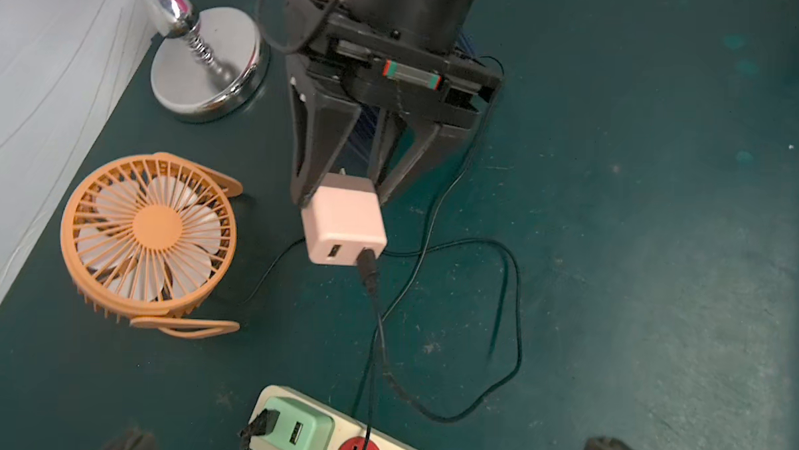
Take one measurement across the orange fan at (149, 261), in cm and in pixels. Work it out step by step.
True size: about 13.5 cm
Opposite edges: (148, 327), (152, 155)
Size in pixels = sqrt((152 - 148)^2 + (327 - 155)^2) = 172 px
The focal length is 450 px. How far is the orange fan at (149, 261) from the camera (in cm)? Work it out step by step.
Distance from the camera = focal length * true size / size in pixels = 450 * 13.5 / 172 = 35.3 cm
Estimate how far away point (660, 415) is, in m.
0.312
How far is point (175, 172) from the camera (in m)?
0.390
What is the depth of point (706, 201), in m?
0.359
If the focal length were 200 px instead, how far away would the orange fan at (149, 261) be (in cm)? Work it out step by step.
Distance from the camera = focal length * true size / size in pixels = 200 * 13.5 / 172 = 15.7 cm
